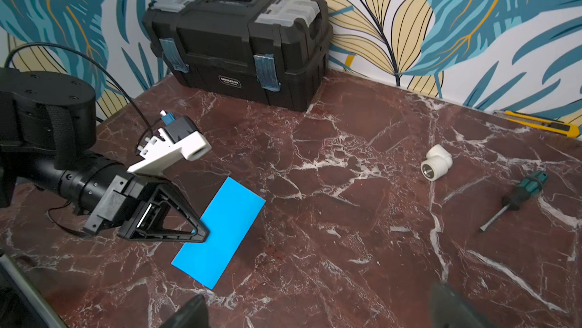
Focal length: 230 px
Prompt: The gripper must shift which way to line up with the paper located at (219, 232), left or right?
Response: left

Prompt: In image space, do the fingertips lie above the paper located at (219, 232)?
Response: no

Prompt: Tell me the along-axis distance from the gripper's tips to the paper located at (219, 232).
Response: 16.5 centimeters

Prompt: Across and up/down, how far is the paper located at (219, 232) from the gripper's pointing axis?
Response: 13.2 centimeters to the left; 11.7 centimeters down

